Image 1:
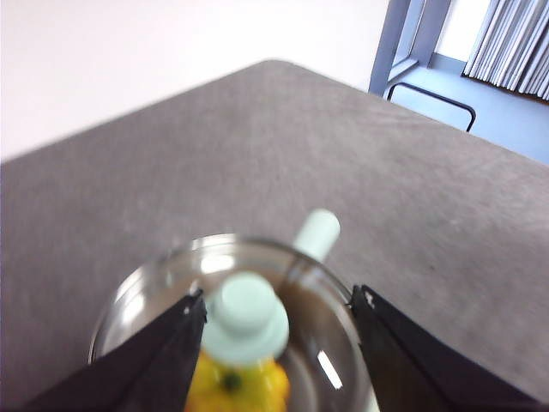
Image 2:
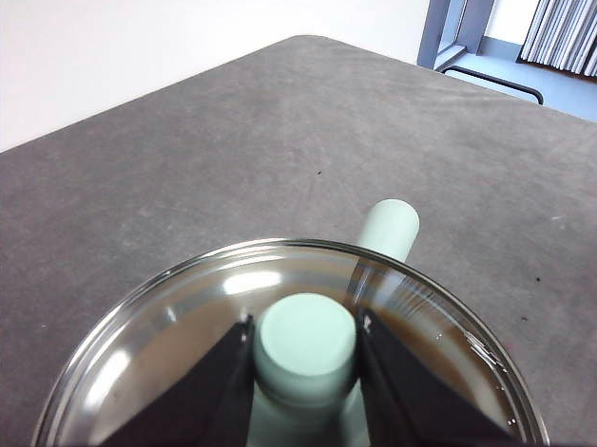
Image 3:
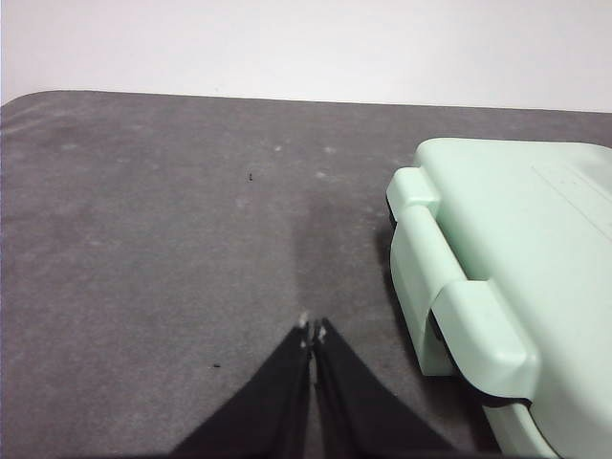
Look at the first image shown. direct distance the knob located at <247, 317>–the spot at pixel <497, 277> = 41 centimeters
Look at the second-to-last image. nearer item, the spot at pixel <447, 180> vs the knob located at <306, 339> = the knob located at <306, 339>
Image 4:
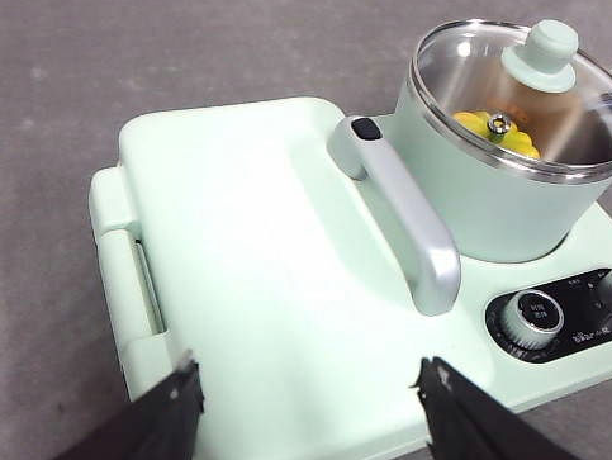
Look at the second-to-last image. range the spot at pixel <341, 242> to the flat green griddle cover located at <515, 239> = 16 centimeters
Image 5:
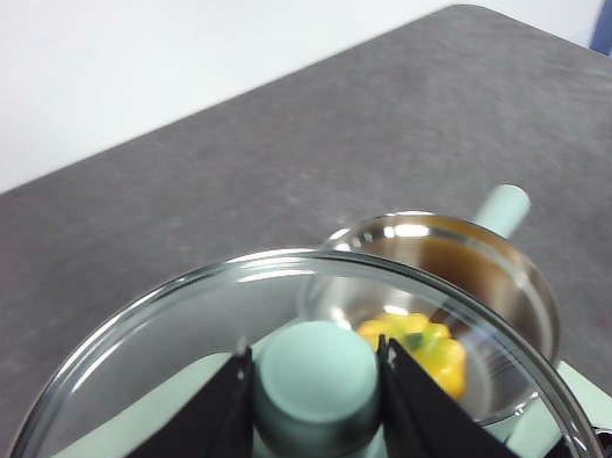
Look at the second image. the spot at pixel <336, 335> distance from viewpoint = 12 centimeters
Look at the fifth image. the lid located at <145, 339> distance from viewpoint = 17 centimeters
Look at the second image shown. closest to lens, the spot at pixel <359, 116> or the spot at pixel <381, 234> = the spot at pixel <381, 234>
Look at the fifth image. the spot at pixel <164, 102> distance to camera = 69 centimeters
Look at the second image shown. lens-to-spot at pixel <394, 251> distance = 24 centimeters
